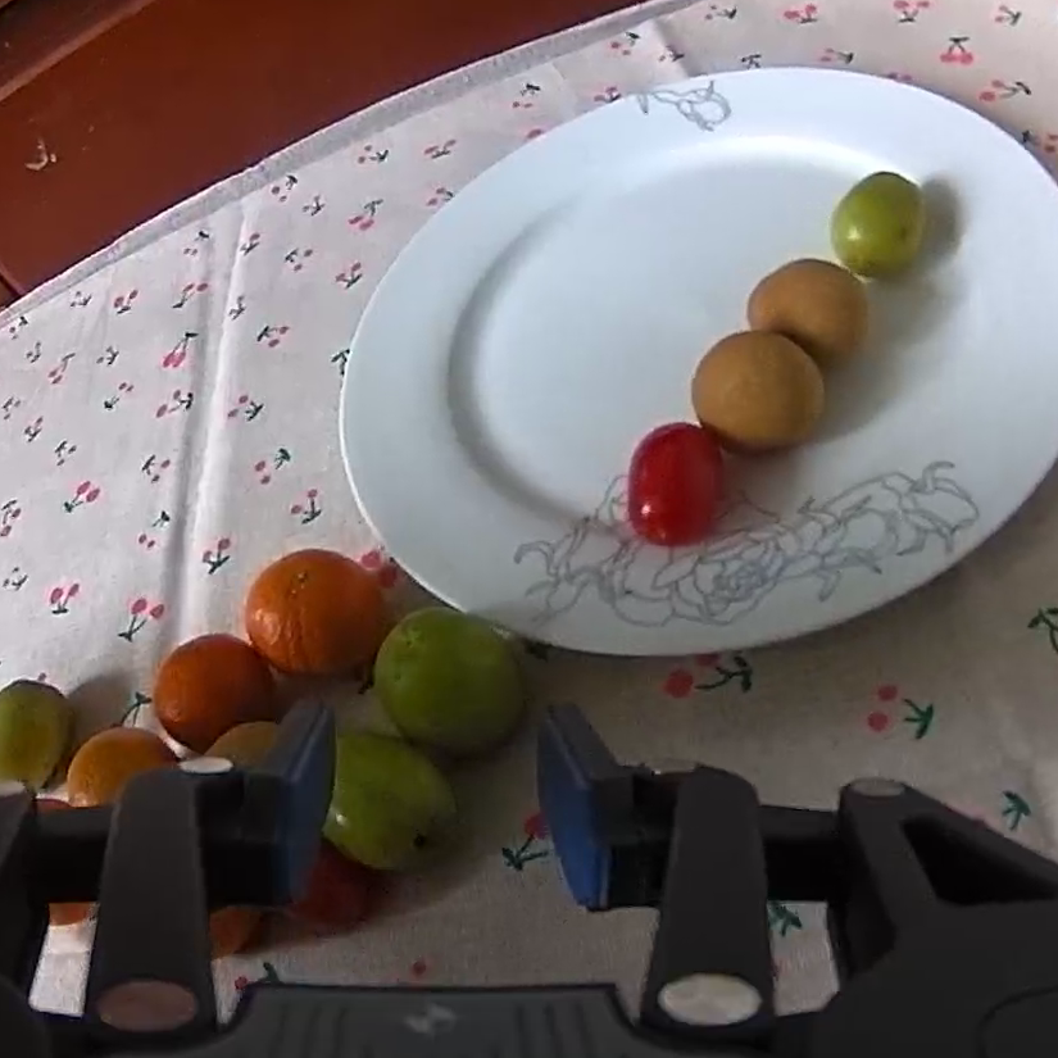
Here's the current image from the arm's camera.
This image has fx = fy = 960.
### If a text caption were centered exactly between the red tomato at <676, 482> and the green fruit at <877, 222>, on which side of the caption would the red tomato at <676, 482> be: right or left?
left

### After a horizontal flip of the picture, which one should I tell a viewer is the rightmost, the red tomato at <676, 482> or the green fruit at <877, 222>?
the red tomato

